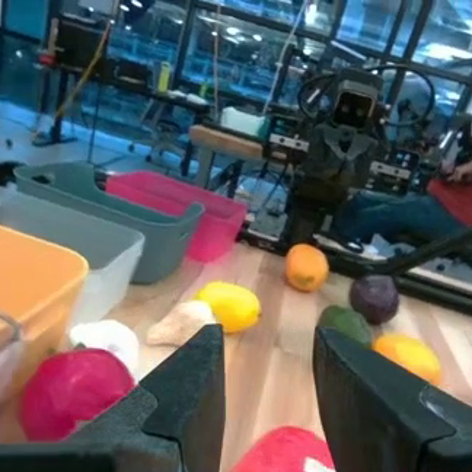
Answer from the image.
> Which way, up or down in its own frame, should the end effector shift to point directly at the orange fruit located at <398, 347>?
down
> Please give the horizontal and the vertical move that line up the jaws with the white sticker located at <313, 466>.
3.7 cm right, 13.3 cm down
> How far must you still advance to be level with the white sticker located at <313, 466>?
approximately 10.5 cm
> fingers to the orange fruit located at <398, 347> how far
approximately 37.8 cm
